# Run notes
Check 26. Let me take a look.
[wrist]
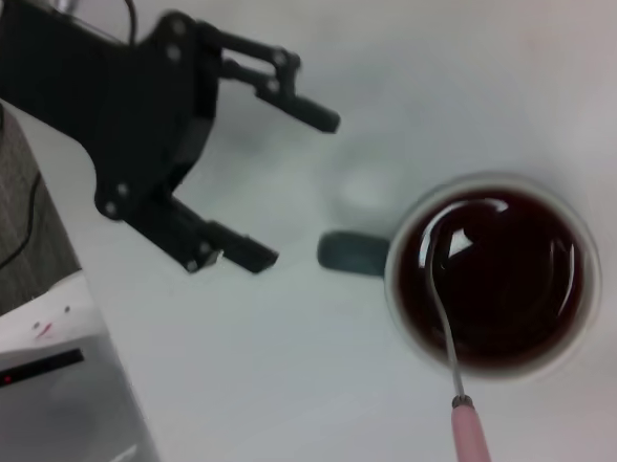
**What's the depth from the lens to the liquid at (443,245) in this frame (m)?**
0.301 meters

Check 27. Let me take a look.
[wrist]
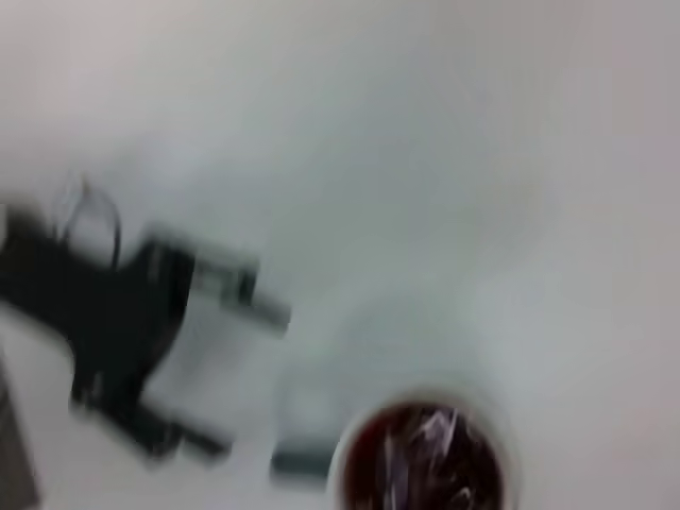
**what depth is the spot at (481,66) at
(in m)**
0.406 meters

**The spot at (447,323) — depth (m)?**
0.374 meters

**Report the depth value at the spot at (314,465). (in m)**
0.364 meters

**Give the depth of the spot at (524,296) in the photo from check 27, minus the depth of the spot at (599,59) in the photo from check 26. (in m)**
0.062 meters

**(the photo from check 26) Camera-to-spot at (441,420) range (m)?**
0.328 meters

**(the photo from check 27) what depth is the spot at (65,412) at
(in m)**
0.398 meters

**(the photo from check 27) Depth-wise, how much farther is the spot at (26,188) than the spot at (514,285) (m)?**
0.068 meters

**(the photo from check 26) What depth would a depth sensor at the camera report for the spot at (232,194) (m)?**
0.356 meters

